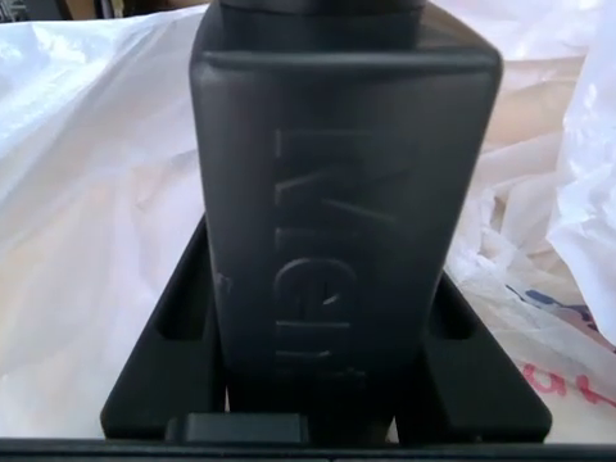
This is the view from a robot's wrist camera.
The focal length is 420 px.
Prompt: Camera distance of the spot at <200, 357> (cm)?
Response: ~7.2 cm

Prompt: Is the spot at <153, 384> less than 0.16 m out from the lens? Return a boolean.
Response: True

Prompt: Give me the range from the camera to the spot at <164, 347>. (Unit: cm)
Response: ~7.3 cm

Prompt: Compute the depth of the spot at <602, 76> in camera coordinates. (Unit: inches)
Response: ~5.7 in

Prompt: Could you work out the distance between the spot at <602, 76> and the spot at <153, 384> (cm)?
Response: ~16.1 cm

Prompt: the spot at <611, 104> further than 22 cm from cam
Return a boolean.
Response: False

